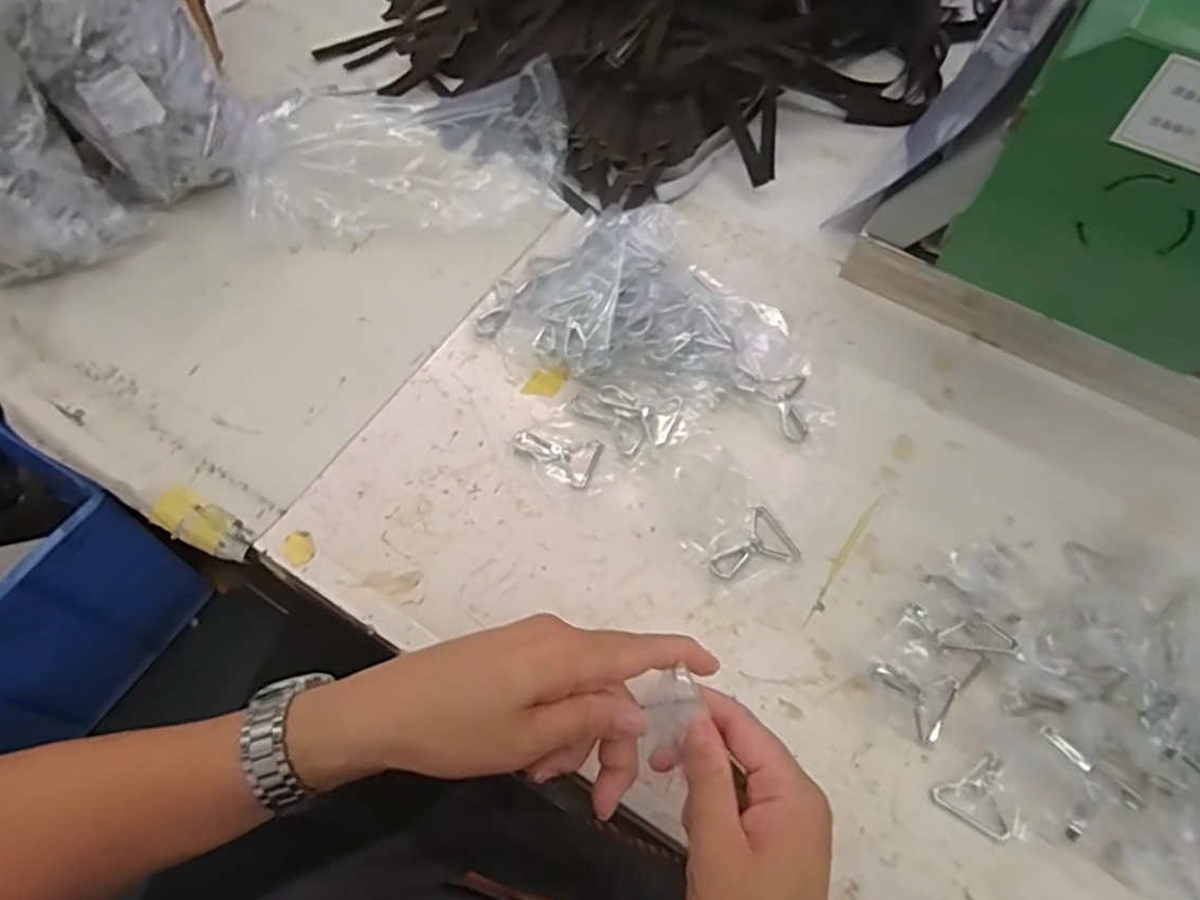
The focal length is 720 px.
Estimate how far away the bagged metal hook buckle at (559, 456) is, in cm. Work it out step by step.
Endpoints: (513, 439), (604, 455)
Physical size: about 7.0 cm
Size in the image = sqrt((604 - 513)^2 + (455 - 439)^2) = 92 px
Depth = focal length * physical size / size in the image = 720 * 7.0 / 92 = 54.8 cm
